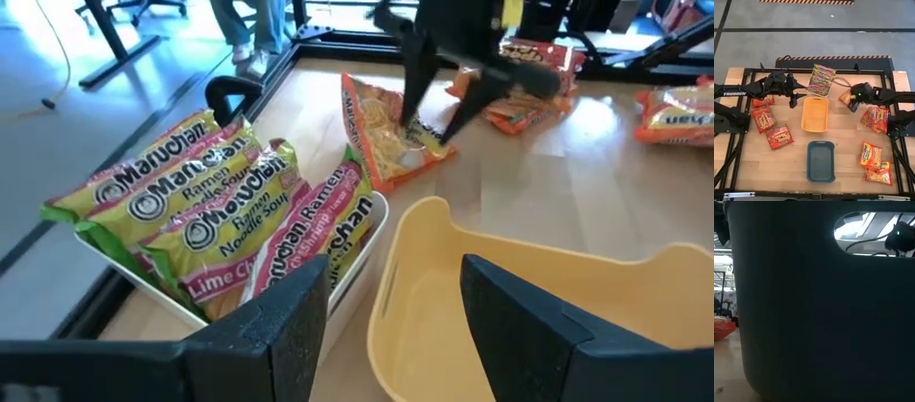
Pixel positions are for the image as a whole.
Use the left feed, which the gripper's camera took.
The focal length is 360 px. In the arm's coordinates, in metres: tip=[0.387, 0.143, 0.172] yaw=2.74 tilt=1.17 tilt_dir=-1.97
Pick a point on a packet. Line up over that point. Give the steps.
Packet: at (379, 129)
Where the gripper would land: (387, 388)
Offset right in the picture ~ 0.007 m, after correcting for the viewing angle (in raw pixels, the point is left of the landing spot)
Offset up in the picture ~ 0.265 m
Picture right, in the arm's axes = (cos(yaw), sin(yaw)) = (cos(2.74), sin(2.74)) = (-0.920, 0.391)
Picture up, in the arm's axes = (-sin(yaw), cos(yaw)) = (-0.391, -0.920)
Move = offset right * picture right + offset up * picture up = 0.007 * (-0.920, 0.391) + 0.265 * (-0.391, -0.920) = (-0.110, -0.241) m
Goal = tip + move = (0.387, 0.143) + (-0.110, -0.241) = (0.277, -0.098) m
Distance to move = sqrt((-0.110)**2 + (-0.241)**2) = 0.265 m
Already lined up (within 0.02 m)? 0.265 >= 0.02, so no
